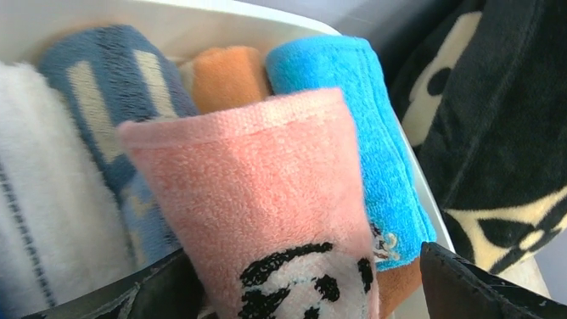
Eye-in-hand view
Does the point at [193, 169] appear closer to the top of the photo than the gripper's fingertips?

Yes.

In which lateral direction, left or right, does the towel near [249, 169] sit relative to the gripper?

Left.

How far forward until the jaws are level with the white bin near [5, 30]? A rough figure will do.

4 cm.

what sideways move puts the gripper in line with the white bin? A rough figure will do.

10 cm left.

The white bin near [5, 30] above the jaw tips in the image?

Yes.

